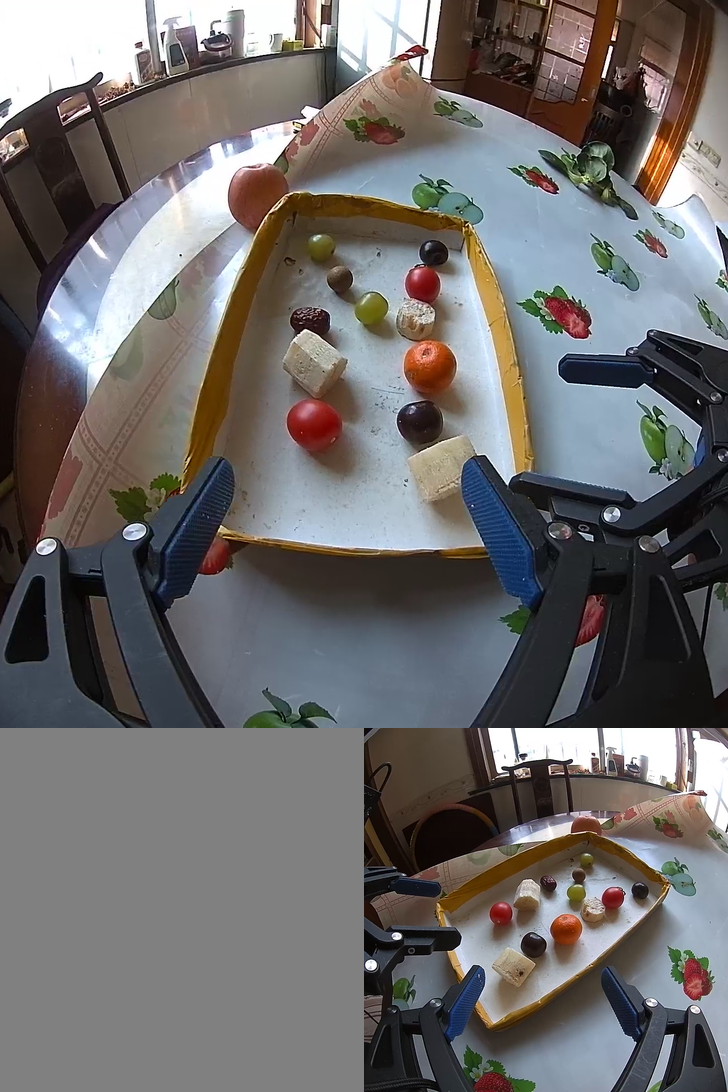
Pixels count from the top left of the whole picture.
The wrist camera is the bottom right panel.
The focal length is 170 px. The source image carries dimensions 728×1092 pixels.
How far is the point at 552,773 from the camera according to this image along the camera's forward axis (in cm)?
96.0

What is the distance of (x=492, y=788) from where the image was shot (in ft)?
3.019

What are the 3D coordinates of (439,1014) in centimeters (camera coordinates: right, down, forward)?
(-5.1, 4.9, 6.0)

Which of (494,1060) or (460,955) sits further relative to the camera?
(460,955)

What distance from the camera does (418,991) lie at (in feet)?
0.585

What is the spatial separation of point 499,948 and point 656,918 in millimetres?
223

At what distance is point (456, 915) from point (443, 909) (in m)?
0.027

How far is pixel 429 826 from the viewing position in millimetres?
970

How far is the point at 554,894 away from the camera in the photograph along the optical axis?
0.852 feet

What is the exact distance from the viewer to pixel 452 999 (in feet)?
0.233

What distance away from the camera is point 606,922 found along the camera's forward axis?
0.709 feet

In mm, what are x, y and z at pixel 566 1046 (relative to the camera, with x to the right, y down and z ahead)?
(20, 128, 123)

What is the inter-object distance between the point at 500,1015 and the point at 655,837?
0.464 metres

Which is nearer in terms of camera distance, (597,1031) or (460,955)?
(597,1031)

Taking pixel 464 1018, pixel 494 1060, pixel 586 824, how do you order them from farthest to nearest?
pixel 586 824
pixel 494 1060
pixel 464 1018

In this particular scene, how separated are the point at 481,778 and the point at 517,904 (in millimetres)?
1162

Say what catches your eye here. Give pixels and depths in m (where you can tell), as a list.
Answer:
- shallow yellow-rimmed tray (510, 868): 0.262 m
- fruit-print tablecloth (692, 924)
- hoop (448, 812)
- dark wooden chair (538, 784): 0.921 m
- mandarin (566, 929): 0.181 m

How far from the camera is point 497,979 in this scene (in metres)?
0.176
